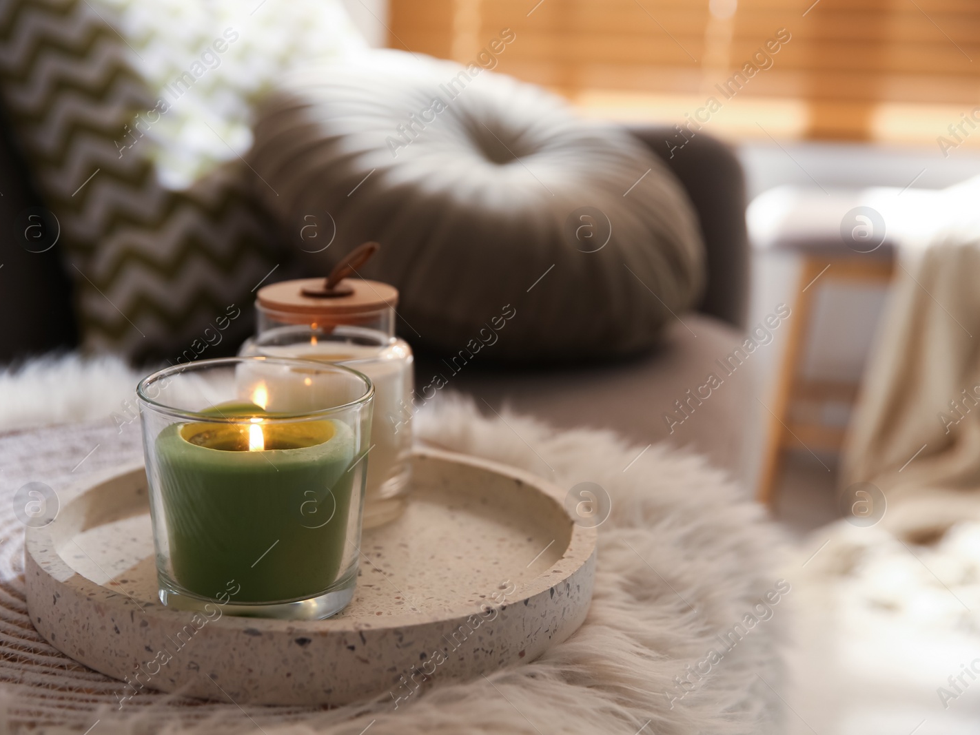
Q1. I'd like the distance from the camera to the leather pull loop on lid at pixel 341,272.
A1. 25.7 in

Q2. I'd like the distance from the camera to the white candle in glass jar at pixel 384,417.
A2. 25.0 in

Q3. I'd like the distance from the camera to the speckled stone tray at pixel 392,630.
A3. 20.5 in

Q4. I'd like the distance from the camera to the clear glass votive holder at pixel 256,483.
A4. 20.9 in

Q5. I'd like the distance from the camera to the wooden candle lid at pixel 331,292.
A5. 26.3 in

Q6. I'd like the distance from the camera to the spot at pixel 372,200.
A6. 36.9 in

